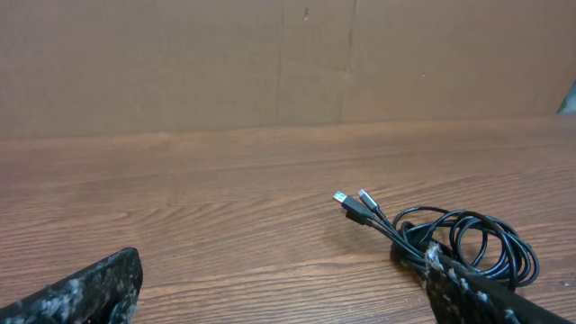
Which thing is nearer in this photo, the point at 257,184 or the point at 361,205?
the point at 361,205

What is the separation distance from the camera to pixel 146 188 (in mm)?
413

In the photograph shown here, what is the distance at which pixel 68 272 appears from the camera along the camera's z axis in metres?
0.286

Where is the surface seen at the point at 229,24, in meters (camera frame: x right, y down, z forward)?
(-0.107, -0.246, 0.521)

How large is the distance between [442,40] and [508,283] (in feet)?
1.775

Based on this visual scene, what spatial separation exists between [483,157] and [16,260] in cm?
71.1

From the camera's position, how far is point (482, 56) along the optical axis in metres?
0.682

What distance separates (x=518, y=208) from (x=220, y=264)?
0.421m

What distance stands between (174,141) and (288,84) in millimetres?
251

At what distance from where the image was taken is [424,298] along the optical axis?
0.281 m

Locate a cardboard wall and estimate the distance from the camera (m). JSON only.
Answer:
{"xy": [180, 62], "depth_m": 0.530}

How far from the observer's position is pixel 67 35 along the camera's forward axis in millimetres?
470

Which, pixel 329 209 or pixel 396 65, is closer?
pixel 329 209

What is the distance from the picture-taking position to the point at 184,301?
0.872ft

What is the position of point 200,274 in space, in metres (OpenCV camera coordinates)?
(-0.089, 0.113, 0.292)

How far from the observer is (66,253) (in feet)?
1.008

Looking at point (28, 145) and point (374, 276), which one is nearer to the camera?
point (374, 276)

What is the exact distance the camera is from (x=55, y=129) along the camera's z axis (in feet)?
1.743
